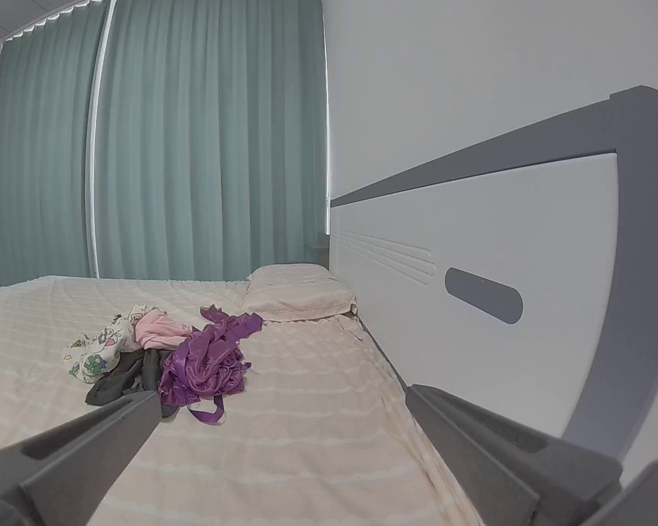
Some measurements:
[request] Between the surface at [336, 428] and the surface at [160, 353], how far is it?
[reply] 421 millimeters
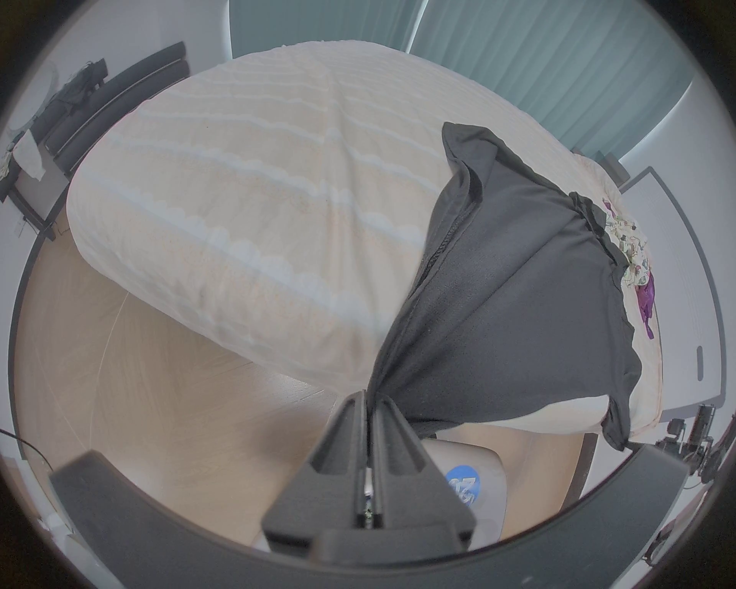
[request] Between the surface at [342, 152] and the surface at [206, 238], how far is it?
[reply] 142 millimeters
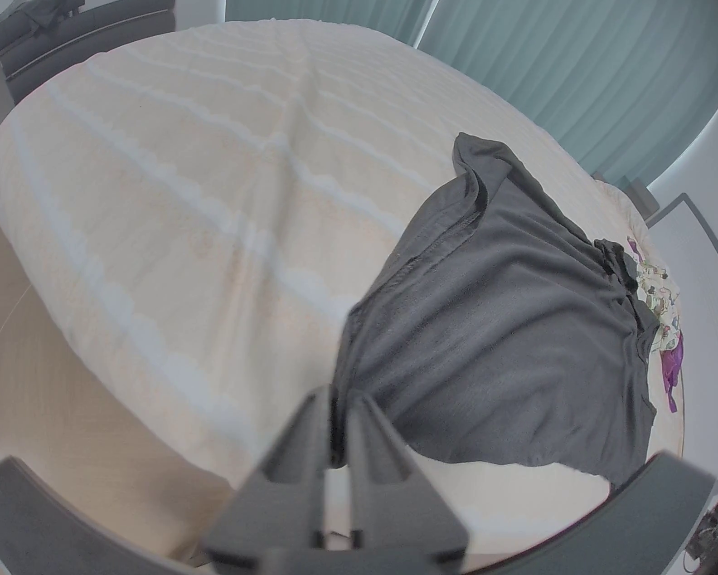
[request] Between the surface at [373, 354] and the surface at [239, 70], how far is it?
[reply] 358 millimeters
